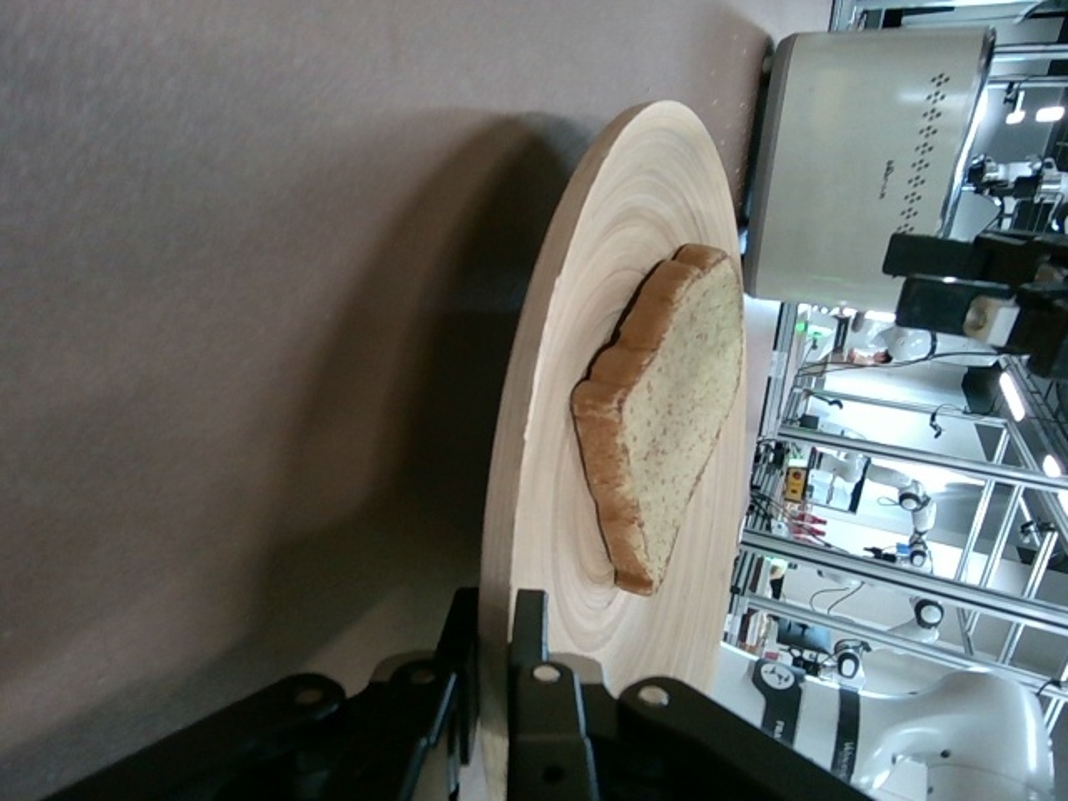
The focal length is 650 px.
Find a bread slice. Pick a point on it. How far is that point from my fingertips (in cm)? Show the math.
Where the fingertips would meet: pixel (498, 652), depth ≈ 16.4 cm
Bread slice: pixel (654, 399), depth ≈ 24.4 cm
Ahead = object depth - fingertip depth = 24.4 - 16.4 = 8.0 cm
Right of the fingertips ≈ 5.4 cm
Down from the fingertips ≈ -6.5 cm
Distance = √(ahead² + right² + down²) = √(8.0² + 5.4² + (-6.5)²) = 11.6 cm
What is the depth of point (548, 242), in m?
0.15
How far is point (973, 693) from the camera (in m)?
0.70
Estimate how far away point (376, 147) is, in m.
0.15
